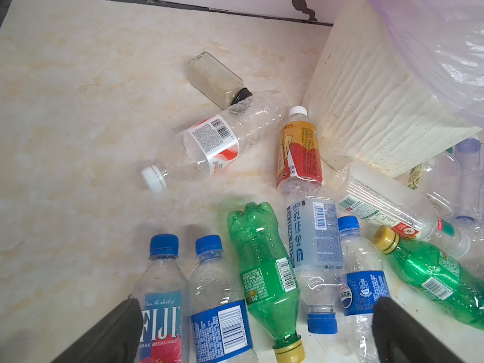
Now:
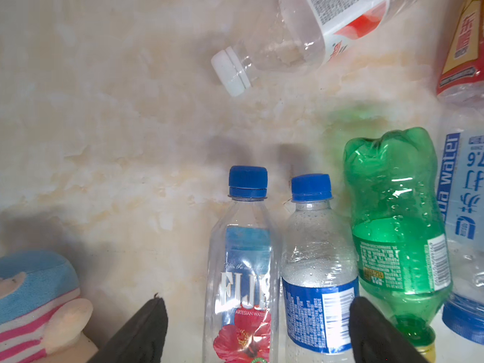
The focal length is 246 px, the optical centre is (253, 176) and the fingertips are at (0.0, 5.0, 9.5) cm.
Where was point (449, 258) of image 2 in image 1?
[293, 273]
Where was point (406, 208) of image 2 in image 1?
[262, 244]
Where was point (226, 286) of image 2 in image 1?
[145, 322]
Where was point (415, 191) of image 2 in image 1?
[265, 234]
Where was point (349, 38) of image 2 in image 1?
[222, 160]
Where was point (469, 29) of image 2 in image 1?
[281, 156]
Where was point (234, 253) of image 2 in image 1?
[152, 294]
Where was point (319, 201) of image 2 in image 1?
[213, 251]
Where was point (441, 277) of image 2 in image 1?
[288, 283]
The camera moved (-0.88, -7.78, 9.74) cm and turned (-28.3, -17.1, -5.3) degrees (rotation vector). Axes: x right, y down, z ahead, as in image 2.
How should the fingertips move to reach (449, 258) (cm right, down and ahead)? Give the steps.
In image 1: (293, 273)
Lens distortion: small
Corrected for the turn = (293, 273) rotated by (28.3, 17.1, 5.3) degrees = (366, 156)
Shift in y = 156 − 258 = -102 px
Pixels from centre = 156 − 176 = -20 px
Depth = (focal length × move down − pixels from centre × move ahead) ÷ shift = (246 × (-7.78) − (-20) × 9.74) ÷ (-102) = (-1913.88 − (-194.8)) ÷ (-102) = -1719.08 ÷ (-102) = 16.9 cm
Right of the camera ≈ 13.5 cm
Down from the camera ≈ 5.3 cm
From the fingertips = (right, down, depth) − fingertips = (13.5, 5.3, 16.9) − (0.0, 5.0, 9.5) = (13.5, 0.3, 7.4) cm
Would the fingertips close on that exact spot? no
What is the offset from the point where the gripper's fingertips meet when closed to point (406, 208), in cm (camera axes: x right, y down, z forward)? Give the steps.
In image 1: (262, 244)
Lens distortion: small
Corrected for the turn = (262, 244) rotated by (28.3, 17.1, 5.3) degrees = (339, 124)
Shift in y = 124 − 208 = -84 px
Pixels from centre = 124 − 176 = -52 px
Depth = (focal length × move down − pixels from centre × move ahead) ÷ shift = (246 × (-7.78) − (-52) × 9.74) ÷ (-84) = (-1913.88 − (-506.48)) ÷ (-84) = -1407.4 ÷ (-84) = 16.8 cm
Right of the camera = (x − centre x) × depth ÷ focal length = (406 − 253) × 16.8 ÷ 246 = 10.4 cm
Down from the camera = (y − centre y) × depth ÷ focal length = (208 − 176) × 16.8 ÷ 246 = 2.2 cm
From the fingertips = (right, down, depth) − fingertips = (10.4, 2.2, 16.8) − (0.0, 5.0, 9.5) = (10.4, -2.8, 7.3) cm
Would the fingertips close on that exact spot? no
